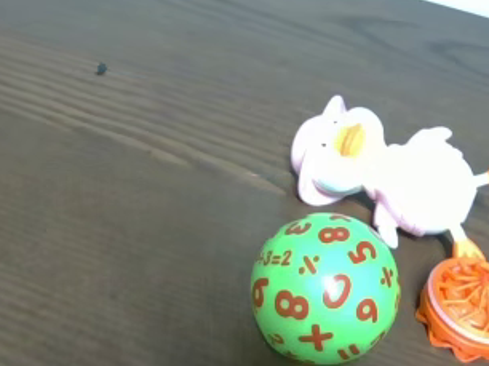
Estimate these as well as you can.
- If I poke the right side of the green ball, as seen in the image, does it move closer to the orange ribbed wheel?
Options: no | yes
- no
- To stack the green ball on top of the orange ribbed wheel, which way across the picture must the green ball be moved, right or left?
Options: left | right
- right
